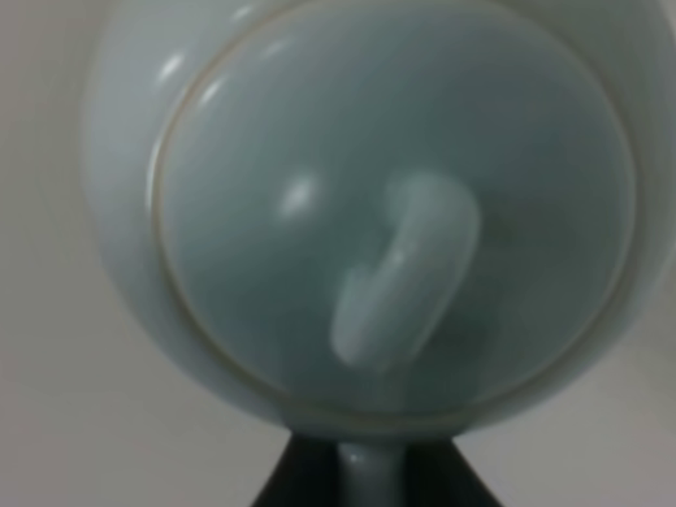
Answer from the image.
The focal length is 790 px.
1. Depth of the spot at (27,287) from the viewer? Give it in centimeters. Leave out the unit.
26.1
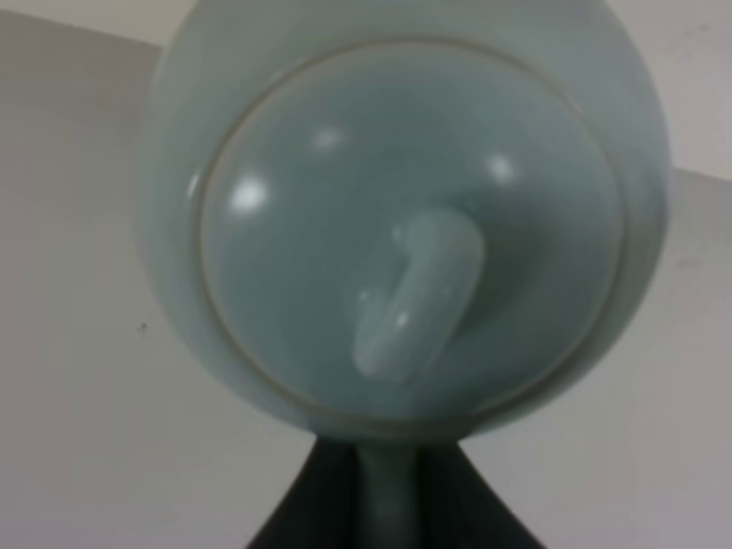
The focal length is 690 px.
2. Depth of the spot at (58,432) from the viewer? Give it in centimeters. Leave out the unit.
29.2
